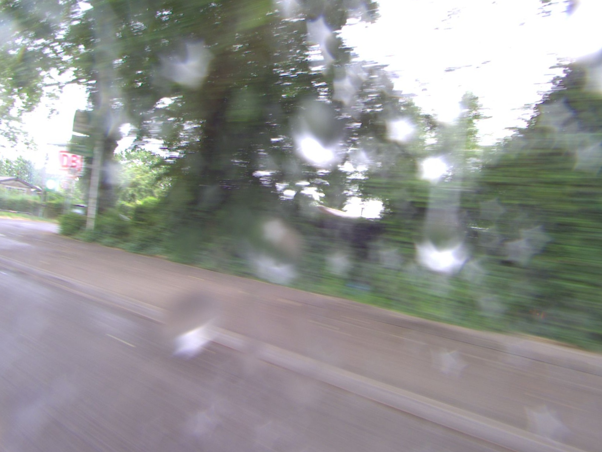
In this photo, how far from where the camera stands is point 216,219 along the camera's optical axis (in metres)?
11.7

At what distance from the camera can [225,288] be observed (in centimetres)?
853

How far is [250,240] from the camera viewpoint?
1097 centimetres

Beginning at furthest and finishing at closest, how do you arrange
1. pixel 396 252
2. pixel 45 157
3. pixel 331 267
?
pixel 45 157 → pixel 331 267 → pixel 396 252

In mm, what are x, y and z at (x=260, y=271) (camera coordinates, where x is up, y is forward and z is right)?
(-1236, 10440, -1114)

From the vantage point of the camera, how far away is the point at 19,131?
37793 mm

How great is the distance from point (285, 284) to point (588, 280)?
21.1ft

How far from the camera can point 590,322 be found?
6.22m

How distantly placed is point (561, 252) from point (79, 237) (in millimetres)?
16478

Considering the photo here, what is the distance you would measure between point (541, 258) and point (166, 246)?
10915 mm

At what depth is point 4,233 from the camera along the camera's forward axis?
1591 cm

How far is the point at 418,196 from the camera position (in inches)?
327

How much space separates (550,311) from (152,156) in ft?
44.9

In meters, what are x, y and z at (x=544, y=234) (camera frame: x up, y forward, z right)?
(-0.15, 6.61, 4.45)

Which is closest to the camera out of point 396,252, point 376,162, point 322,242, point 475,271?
point 475,271

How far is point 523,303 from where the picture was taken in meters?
6.72

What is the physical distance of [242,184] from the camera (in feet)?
35.4

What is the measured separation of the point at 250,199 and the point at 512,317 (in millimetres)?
7024

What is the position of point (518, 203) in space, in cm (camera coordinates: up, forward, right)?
(39, 670, 400)

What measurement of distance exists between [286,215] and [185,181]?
12.1 feet

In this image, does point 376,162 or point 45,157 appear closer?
point 376,162

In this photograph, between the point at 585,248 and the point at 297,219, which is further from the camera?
the point at 297,219
